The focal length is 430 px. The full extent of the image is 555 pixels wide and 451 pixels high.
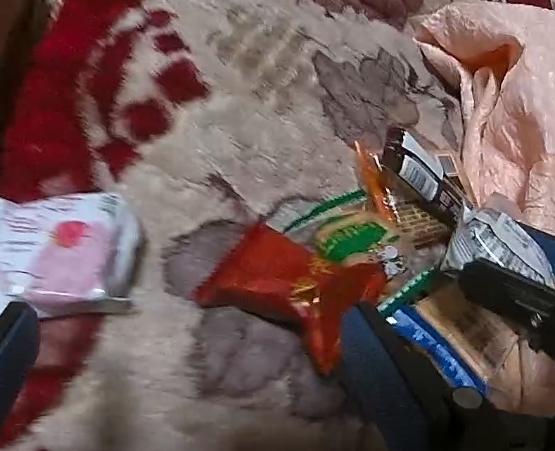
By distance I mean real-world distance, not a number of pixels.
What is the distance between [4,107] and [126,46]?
8.1 cm

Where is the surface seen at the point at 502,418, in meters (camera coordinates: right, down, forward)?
(0.049, 0.040, 0.076)

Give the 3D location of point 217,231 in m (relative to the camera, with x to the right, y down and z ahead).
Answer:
(-0.029, 0.003, 0.206)

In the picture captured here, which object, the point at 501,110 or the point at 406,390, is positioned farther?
the point at 501,110

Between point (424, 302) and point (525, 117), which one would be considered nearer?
point (424, 302)

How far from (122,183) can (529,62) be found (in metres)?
0.293

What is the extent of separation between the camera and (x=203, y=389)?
169mm

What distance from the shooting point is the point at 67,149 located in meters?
0.194

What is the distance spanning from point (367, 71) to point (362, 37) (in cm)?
3.3

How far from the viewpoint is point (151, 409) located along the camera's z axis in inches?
6.48

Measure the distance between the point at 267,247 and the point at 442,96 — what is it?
252mm

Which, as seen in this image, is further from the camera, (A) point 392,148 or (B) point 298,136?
(B) point 298,136

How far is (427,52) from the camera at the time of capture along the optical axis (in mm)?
386

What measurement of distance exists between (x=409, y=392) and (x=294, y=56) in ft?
0.793

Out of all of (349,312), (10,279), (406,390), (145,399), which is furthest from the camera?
(145,399)

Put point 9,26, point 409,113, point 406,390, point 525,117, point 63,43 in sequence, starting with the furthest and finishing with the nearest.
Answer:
point 409,113
point 525,117
point 63,43
point 9,26
point 406,390

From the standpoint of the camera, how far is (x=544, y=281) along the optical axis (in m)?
0.175

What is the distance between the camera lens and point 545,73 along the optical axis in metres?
0.269

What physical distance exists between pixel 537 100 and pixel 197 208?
252 mm

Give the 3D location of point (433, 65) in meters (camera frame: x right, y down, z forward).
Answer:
(0.161, -0.151, 0.389)

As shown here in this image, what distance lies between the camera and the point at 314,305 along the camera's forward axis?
177 millimetres

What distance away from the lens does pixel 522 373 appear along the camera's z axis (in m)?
0.259

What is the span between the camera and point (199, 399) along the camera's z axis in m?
0.171
